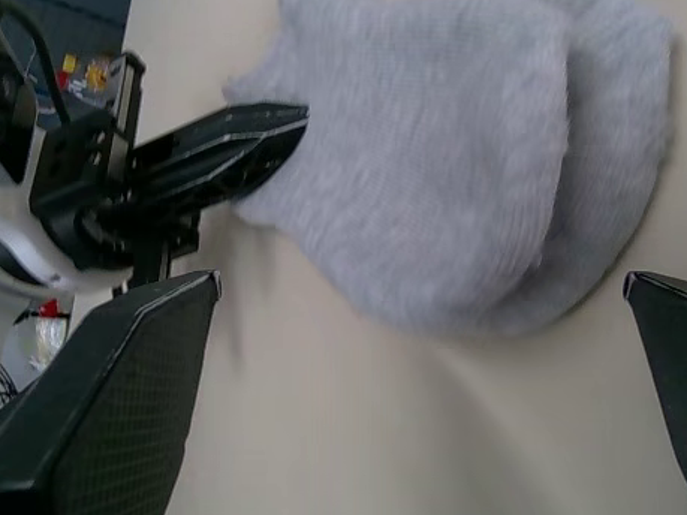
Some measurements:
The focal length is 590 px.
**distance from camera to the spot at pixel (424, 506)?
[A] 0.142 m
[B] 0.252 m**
[A]

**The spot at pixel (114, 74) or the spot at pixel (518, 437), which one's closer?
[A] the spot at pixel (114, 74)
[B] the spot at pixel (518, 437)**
[B]

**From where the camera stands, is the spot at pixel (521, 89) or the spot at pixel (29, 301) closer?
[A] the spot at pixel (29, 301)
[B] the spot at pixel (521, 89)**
[B]

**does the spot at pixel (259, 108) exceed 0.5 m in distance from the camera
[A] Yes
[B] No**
[B]

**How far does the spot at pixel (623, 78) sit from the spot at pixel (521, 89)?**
0.017 m

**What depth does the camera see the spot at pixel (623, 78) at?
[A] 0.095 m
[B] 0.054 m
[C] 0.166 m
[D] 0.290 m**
[A]

